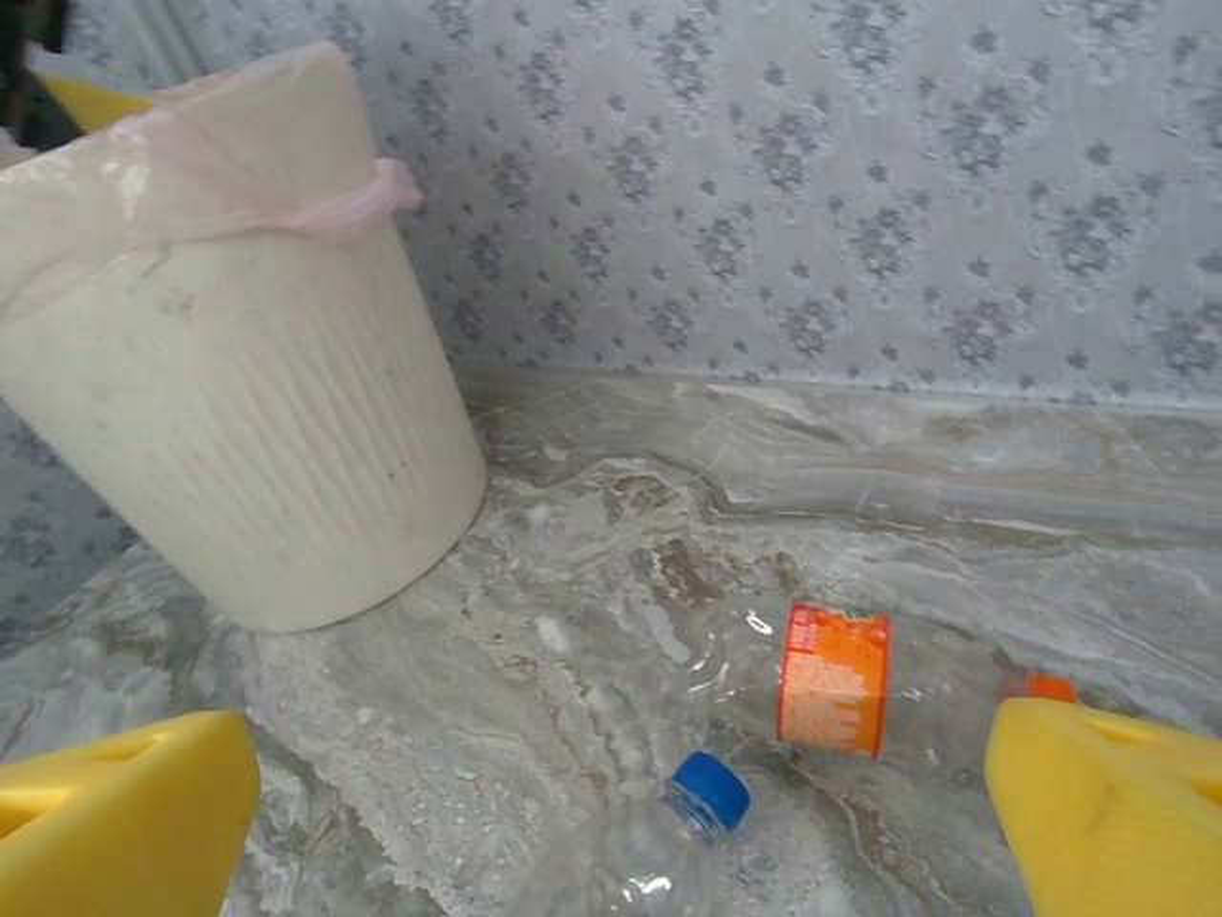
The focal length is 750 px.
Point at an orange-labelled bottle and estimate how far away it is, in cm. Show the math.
Position in the image: (833, 677)
Endpoints: (857, 752), (887, 616)
Size in the image = √((887 - 857)² + (752 - 616)²) = 139 px
Physical size ≈ 5.7 cm
Distance = focal length × physical size / size in the image = 750 × 5.7 / 139 = 30.8 cm
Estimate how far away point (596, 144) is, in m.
0.54
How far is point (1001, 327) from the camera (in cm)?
47.9
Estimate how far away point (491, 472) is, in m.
0.57
